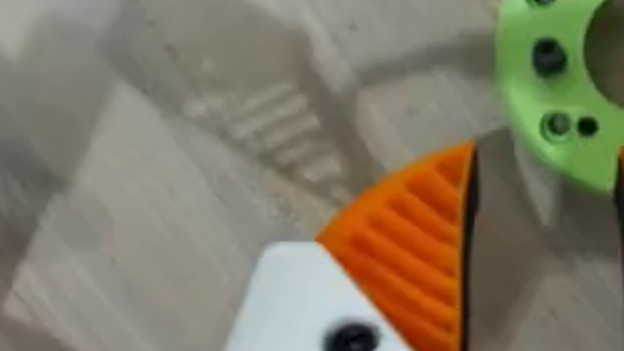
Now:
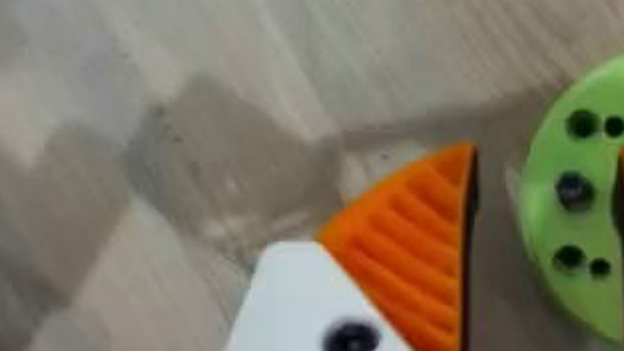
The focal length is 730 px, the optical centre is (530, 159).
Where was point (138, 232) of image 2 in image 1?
[125, 115]
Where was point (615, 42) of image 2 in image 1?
out of view
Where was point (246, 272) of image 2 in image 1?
[230, 147]
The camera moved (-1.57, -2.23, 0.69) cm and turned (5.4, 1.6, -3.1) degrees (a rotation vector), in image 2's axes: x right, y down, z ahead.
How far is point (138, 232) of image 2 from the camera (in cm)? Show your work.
Same point in image 1: (125, 115)
Lens distortion: small
With the camera's turn undone = (125, 115) rotated by (-5.4, -1.6, 3.1) degrees = (100, 161)
Shift in y = 161 - 232 = -71 px
Pixels from centre = 161 - 159 = 2 px
Depth = (focal length * move down - pixels from centre * move ahead) / shift = (730 * (-2.23) - 2 * 0.69) / (-71) = (-1627.9 - 1.38) / (-71) = -1629.28 / (-71) = 22.9 cm
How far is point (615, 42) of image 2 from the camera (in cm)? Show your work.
Same point in image 1: out of view, so can't triangulate
Depth: about 21.5 cm
